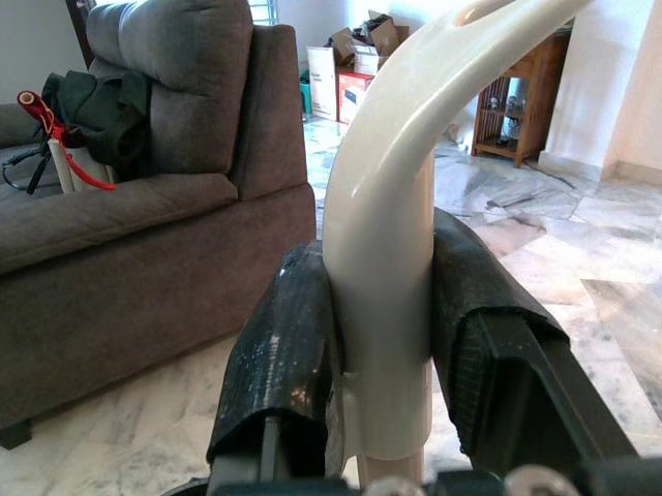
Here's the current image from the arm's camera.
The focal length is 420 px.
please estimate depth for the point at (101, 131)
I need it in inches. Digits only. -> 34.2
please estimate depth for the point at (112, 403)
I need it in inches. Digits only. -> 39.4
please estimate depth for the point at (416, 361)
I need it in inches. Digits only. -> 3.3
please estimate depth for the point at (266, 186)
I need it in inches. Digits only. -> 37.4
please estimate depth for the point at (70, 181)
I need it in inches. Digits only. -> 35.8
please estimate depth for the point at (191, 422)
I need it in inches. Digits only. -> 37.2
